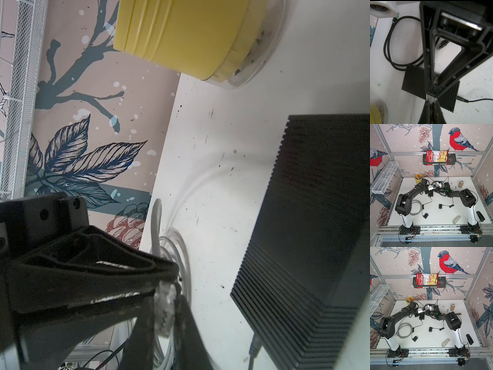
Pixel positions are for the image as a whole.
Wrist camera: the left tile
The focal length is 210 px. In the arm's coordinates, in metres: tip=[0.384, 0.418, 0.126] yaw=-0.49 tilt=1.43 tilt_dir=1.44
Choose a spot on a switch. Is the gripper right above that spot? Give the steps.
Switch: pixel (337, 228)
Where the gripper would land: (301, 321)
Gap right in the picture ≈ 0.043 m
Gap up in the picture ≈ 0.032 m
Picture right, in the arm's axes = (cos(yaw), sin(yaw)) = (cos(-0.49), sin(-0.49)) = (0.882, -0.471)
Picture up, in the arm's axes = (-sin(yaw), cos(yaw)) = (0.471, 0.882)
Move = gap right * picture right + gap up * picture up = 0.043 * (0.882, -0.471) + 0.032 * (0.471, 0.882) = (0.053, 0.008) m
Goal = tip + move = (0.384, 0.418) + (0.053, 0.008) = (0.437, 0.426) m
Length of the move = sqrt(0.053^2 + 0.008^2) = 0.054 m
Lined up (within 0.02 m)? 0.054 >= 0.02, so no
